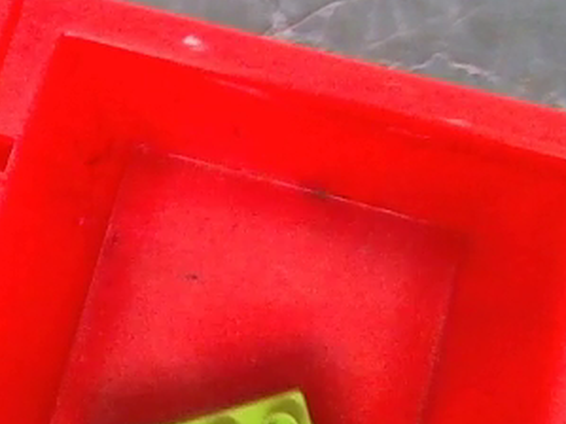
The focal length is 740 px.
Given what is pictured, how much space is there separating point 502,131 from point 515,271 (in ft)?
0.129

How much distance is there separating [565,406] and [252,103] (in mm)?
79

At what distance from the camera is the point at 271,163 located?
0.196m

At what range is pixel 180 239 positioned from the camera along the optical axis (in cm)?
20.8

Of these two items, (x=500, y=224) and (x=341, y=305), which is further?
(x=341, y=305)

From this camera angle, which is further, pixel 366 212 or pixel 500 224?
pixel 366 212

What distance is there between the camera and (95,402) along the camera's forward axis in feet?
0.655

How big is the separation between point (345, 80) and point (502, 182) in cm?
4.3

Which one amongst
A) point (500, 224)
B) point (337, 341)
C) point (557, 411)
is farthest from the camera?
point (337, 341)

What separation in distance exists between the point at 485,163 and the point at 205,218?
86 millimetres

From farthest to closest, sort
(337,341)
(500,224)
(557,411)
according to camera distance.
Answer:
(337,341), (500,224), (557,411)

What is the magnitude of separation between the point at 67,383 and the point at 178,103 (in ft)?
0.294

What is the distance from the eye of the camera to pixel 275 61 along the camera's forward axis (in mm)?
139

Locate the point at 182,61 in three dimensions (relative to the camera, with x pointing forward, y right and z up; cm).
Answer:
(13.7, -1.9, 2.8)

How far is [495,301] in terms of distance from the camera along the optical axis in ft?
0.566

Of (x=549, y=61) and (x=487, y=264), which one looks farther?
(x=549, y=61)

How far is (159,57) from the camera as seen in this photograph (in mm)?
138

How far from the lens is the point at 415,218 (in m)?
0.210

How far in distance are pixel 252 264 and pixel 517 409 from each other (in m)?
0.087

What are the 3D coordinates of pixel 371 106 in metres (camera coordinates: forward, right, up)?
(0.138, 0.016, 0.019)

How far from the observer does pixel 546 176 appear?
0.146 m

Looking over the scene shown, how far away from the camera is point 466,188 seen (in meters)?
0.170

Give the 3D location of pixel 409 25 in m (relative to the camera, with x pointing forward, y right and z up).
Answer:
(0.223, 0.037, 0.055)
